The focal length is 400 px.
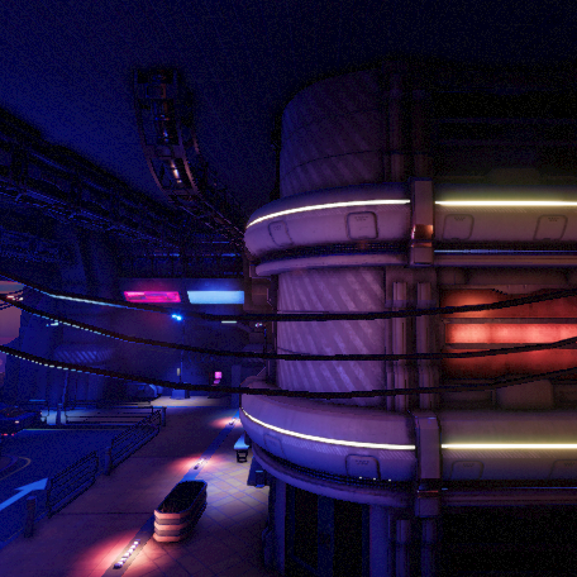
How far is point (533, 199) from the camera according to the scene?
7.55m

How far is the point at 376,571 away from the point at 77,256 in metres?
26.6

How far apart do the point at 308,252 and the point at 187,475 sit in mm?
12672

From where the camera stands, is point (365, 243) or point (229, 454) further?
point (229, 454)

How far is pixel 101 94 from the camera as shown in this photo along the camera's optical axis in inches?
456

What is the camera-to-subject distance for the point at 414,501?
25.3ft

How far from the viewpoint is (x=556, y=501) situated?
7.63 meters

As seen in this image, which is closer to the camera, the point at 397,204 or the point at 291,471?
the point at 397,204

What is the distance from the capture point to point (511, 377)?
8.53 m

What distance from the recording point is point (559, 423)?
7.51 meters

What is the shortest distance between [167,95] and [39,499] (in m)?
15.2

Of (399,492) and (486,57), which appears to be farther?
(486,57)

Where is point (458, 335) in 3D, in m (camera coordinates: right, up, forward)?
(3.82, -1.04, 8.78)

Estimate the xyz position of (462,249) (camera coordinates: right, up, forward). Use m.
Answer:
(3.65, 0.82, 8.08)

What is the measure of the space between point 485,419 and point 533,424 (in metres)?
0.90

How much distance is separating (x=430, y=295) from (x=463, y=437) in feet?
9.09

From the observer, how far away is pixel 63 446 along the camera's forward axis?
886 inches

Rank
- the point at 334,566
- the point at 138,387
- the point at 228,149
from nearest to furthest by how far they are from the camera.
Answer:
the point at 334,566, the point at 228,149, the point at 138,387

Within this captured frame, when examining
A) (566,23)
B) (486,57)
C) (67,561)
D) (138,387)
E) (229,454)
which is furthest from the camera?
(138,387)

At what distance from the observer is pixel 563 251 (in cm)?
787

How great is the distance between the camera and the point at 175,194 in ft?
40.0

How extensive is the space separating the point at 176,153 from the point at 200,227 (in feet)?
59.4

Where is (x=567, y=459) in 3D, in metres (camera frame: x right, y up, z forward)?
(5.24, -3.20, 7.31)
